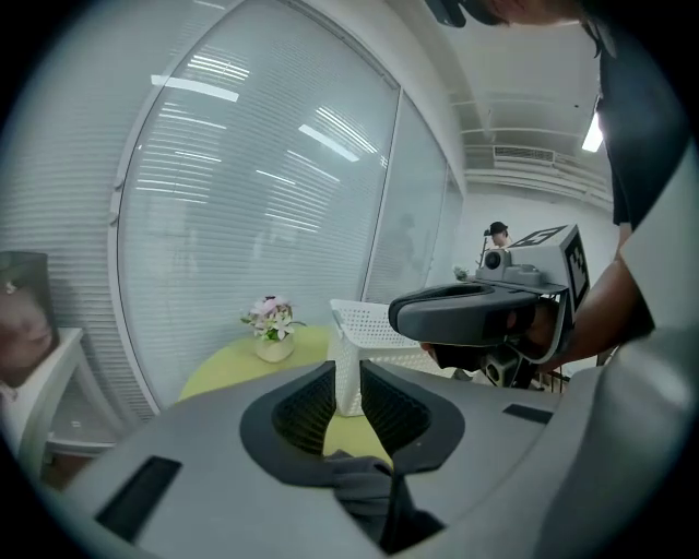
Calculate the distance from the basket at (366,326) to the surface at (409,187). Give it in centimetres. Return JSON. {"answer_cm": 107.9}
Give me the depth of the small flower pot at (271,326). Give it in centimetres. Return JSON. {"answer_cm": 40.0}
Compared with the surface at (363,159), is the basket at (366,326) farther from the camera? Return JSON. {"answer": false}
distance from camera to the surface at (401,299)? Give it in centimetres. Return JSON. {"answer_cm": 11.7}
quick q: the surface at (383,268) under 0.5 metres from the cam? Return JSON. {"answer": false}
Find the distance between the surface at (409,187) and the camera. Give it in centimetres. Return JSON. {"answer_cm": 107.6}
